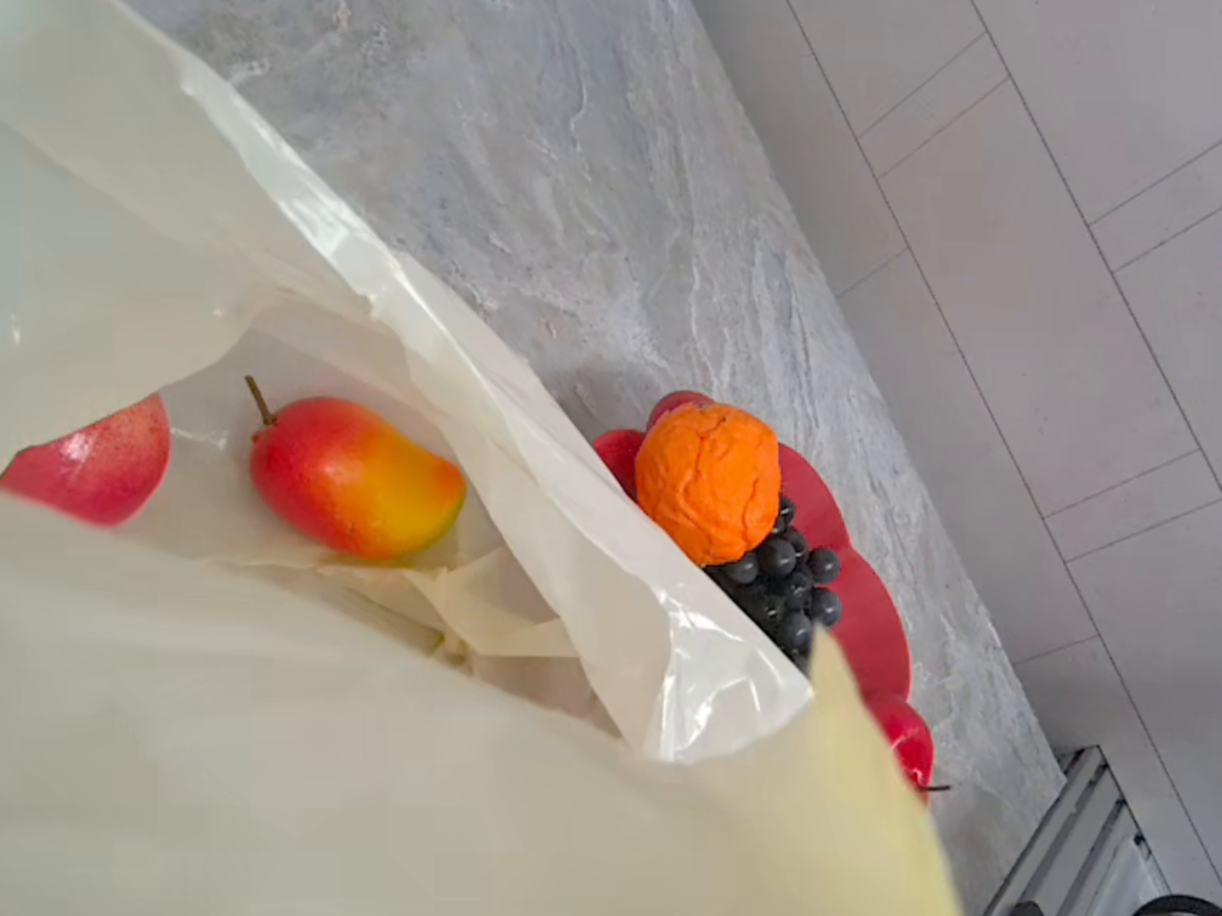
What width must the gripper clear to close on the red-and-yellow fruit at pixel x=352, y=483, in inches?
About 2.0 in across.
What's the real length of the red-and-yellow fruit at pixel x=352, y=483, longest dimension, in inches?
Approximately 3.0 in.
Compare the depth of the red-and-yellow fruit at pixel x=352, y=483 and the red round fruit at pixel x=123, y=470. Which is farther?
The red-and-yellow fruit sits farther back.
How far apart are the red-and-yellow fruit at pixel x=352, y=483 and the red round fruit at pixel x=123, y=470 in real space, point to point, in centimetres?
Approximately 8.0 cm.
